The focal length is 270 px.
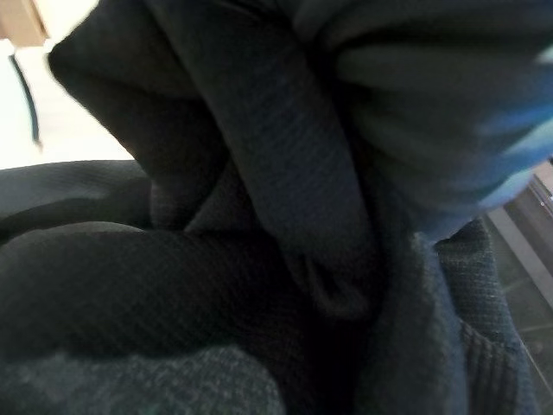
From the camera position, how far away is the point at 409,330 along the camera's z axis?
0.053 metres

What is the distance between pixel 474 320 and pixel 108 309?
0.084m

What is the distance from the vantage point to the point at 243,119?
0.052 metres

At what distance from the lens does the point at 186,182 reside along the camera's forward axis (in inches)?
2.63

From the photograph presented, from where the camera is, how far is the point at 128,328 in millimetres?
55

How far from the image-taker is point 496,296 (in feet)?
0.234

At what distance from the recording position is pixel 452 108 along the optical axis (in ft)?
0.154

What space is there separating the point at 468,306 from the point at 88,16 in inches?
4.43

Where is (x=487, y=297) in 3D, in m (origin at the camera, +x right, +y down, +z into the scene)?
(0.053, 0.019, 0.070)

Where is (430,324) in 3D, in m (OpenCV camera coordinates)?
(0.029, 0.020, 0.053)

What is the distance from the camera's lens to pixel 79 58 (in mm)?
61

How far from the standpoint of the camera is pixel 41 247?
0.063 metres

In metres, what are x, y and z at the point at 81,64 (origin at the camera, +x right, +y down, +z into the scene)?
(-0.046, -0.037, 0.061)

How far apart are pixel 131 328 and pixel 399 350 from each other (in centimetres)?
5.4

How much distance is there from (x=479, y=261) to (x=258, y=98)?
0.245 feet

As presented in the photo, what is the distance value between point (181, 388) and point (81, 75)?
0.072 meters

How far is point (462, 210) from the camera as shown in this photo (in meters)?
0.059
